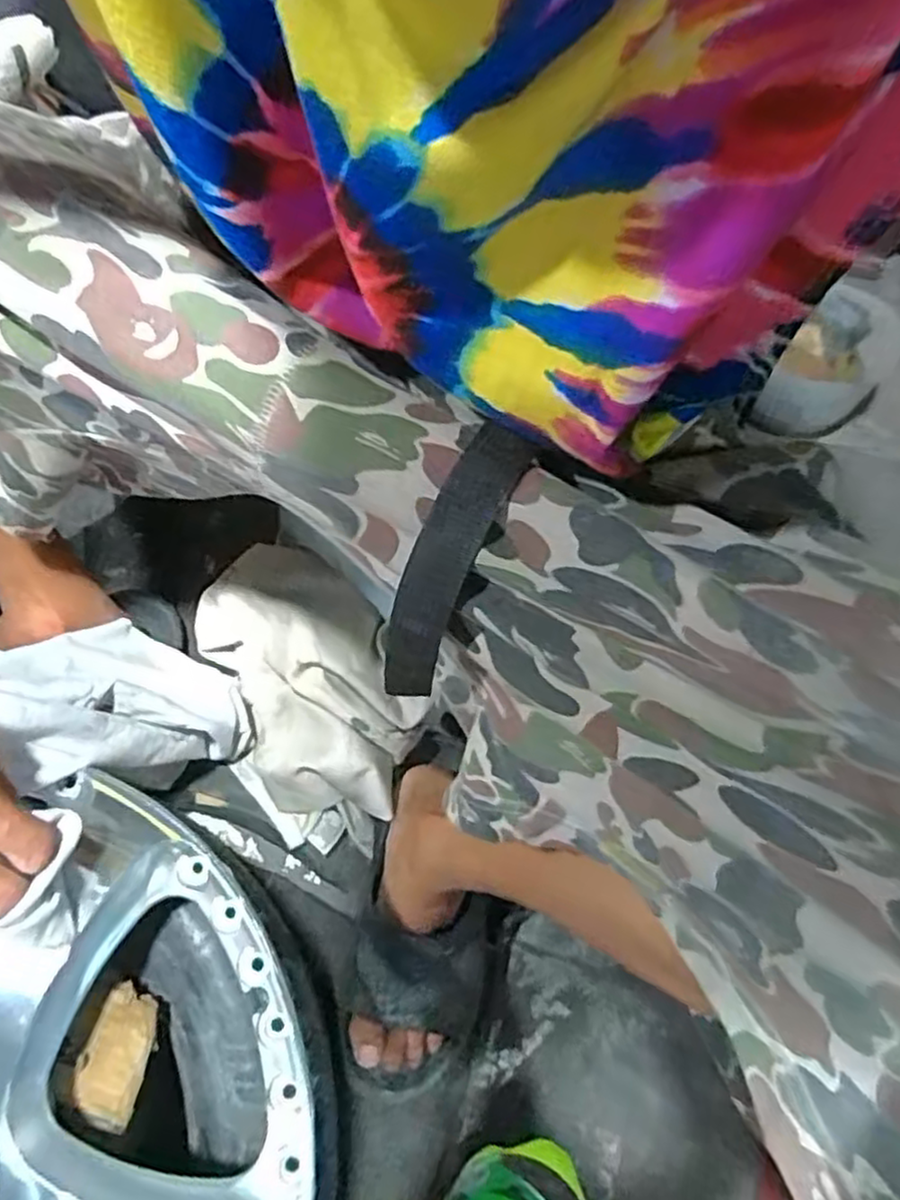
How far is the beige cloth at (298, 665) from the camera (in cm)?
61.9
